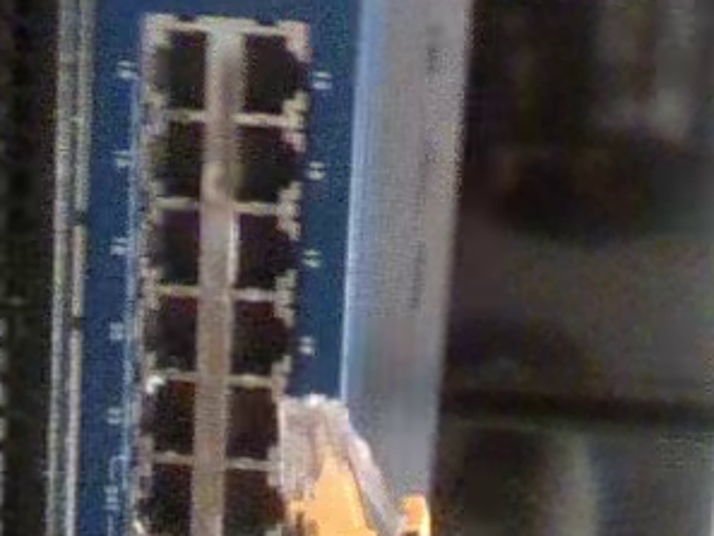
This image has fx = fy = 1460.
Pixel (18,429) sits 23.0 cm from the camera.
The blue network switch located at (207,304) is at a depth of 23.5 cm.
The scene depth at pixel (224,44) is 22.8 cm.
